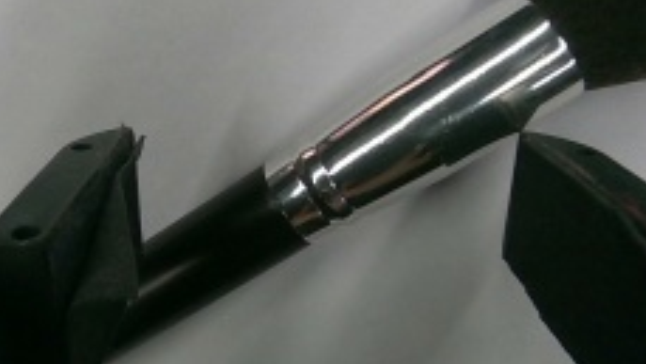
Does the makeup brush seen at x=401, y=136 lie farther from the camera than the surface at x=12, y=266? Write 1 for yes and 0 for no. 1
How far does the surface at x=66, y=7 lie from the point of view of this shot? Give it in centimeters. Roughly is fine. 12 cm
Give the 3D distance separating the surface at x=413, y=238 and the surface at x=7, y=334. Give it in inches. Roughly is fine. 3 in
